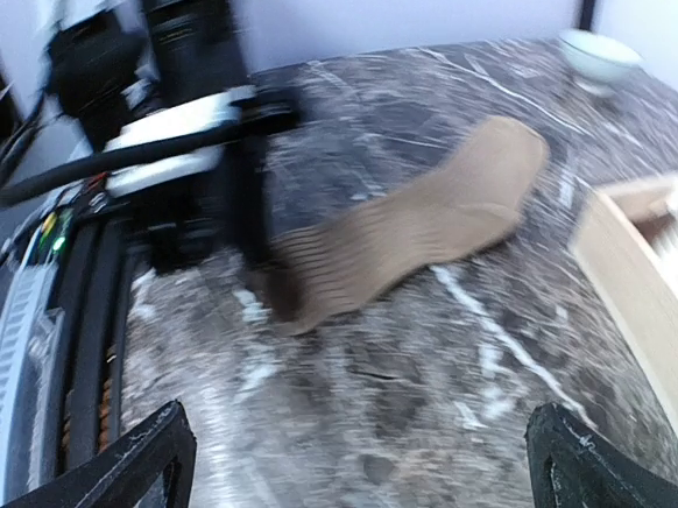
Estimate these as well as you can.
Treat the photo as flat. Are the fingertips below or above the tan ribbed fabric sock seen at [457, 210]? below
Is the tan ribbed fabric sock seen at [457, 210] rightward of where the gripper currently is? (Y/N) Y
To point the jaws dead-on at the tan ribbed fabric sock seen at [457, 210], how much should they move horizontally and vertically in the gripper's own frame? right: 2.6 in, down: 0.8 in
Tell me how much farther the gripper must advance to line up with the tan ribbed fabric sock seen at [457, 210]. 7.7 in
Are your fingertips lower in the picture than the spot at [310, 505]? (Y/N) N
